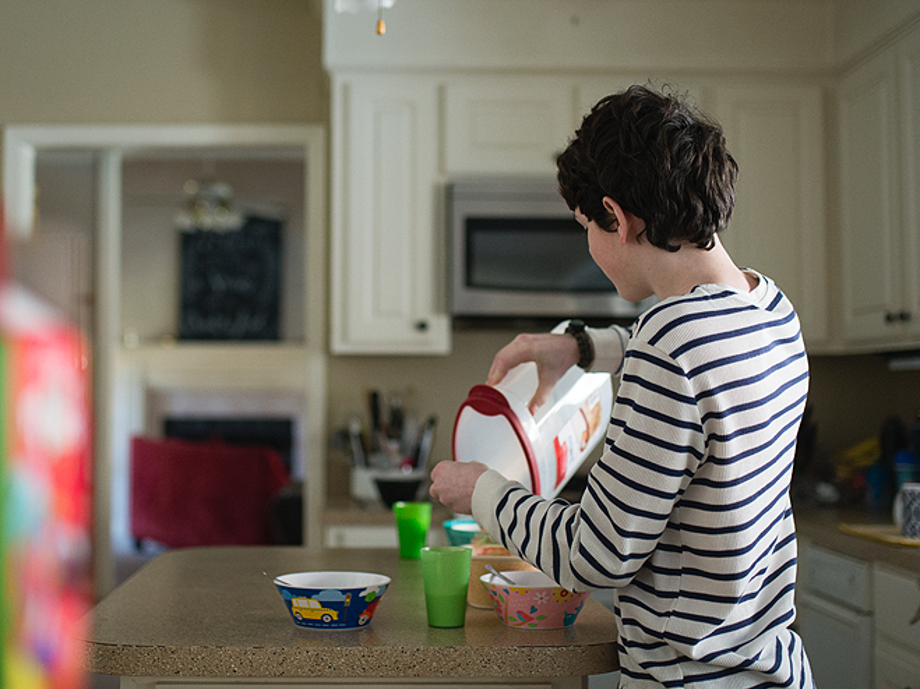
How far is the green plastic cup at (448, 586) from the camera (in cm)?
118.6
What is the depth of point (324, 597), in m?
1.176
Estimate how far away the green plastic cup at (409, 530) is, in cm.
167.7
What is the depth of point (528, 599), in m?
1.205
